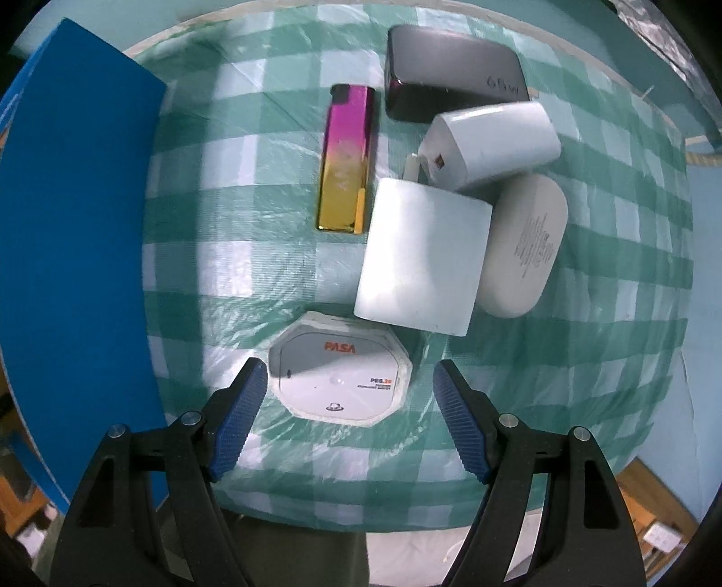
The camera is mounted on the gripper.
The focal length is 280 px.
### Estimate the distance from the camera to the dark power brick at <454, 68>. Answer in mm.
84 mm

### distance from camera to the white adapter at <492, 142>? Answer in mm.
80 mm

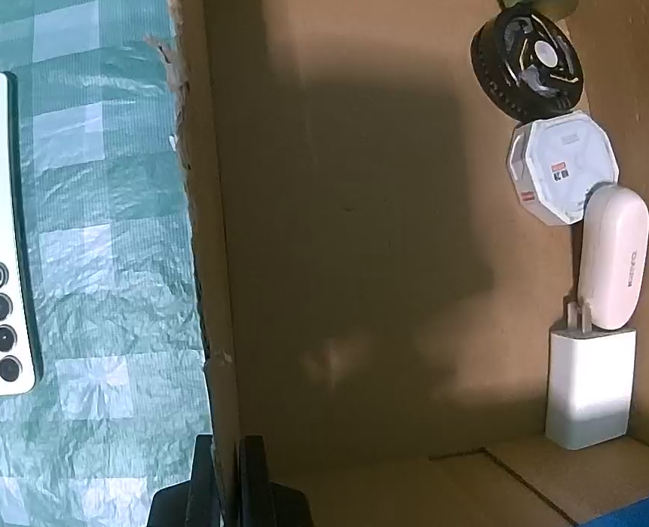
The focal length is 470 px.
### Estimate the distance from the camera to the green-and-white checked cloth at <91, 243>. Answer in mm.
187 mm

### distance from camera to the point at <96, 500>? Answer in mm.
184 mm

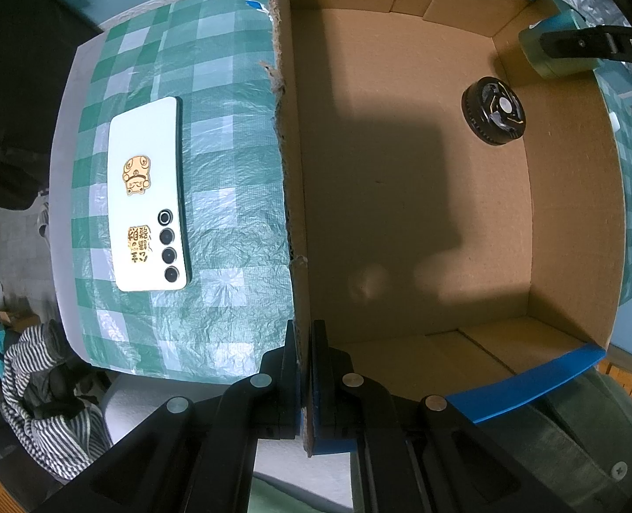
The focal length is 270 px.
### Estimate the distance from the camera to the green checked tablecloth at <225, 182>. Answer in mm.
187 mm

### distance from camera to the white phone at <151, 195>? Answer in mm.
180 mm

